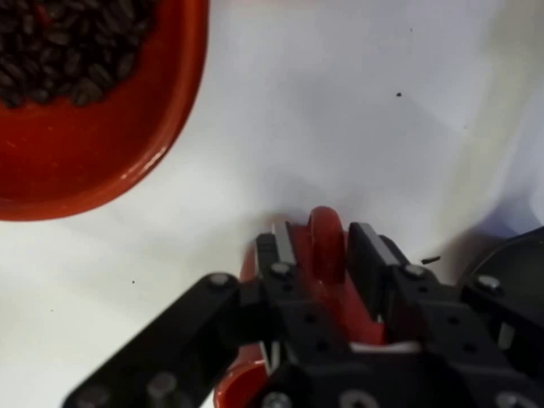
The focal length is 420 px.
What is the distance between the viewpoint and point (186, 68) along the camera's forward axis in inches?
4.84

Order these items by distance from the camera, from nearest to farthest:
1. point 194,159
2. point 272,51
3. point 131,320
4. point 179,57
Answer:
1. point 179,57
2. point 272,51
3. point 194,159
4. point 131,320

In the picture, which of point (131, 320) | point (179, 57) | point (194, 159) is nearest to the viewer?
point (179, 57)

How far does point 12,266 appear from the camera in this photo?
0.820ft

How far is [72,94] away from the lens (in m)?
0.17

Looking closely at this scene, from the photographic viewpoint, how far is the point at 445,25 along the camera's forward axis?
0.16 metres

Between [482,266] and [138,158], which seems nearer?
[138,158]

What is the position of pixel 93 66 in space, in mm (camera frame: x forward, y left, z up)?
(160, 71, 54)

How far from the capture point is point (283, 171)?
0.663 ft

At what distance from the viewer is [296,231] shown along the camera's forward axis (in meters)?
0.20

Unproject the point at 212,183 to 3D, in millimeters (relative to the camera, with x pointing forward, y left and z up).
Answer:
(207, 30, 10)

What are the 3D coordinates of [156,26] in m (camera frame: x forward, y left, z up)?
(0.149, 0.042, 0.065)

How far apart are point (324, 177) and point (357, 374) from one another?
5.19 inches

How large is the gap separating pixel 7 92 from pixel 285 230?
129mm

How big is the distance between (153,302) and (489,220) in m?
0.20

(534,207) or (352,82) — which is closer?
(352,82)

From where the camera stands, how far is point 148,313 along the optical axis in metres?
0.27

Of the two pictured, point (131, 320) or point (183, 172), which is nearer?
point (183, 172)

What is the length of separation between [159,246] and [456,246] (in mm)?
161

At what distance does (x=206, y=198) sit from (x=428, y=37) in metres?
0.12

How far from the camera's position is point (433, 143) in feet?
0.63

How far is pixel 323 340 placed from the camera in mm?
91

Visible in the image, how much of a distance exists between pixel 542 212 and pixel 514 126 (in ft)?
0.18
